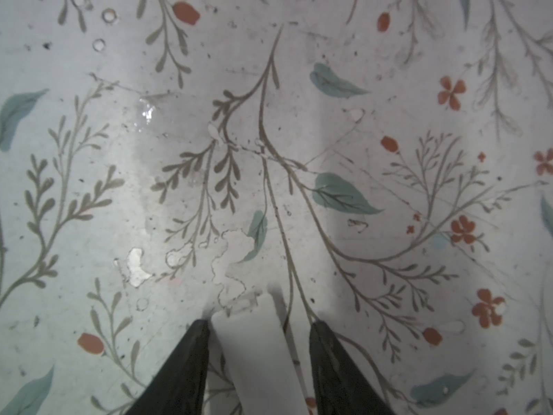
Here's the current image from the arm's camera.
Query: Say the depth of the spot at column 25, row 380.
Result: 8.8 cm.
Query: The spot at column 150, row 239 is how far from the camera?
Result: 9.3 cm.
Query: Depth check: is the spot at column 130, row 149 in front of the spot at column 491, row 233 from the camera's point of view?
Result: Yes.
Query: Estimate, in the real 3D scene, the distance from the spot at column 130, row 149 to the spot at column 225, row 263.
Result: 5.8 cm.
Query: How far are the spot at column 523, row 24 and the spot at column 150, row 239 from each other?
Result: 18.8 cm.
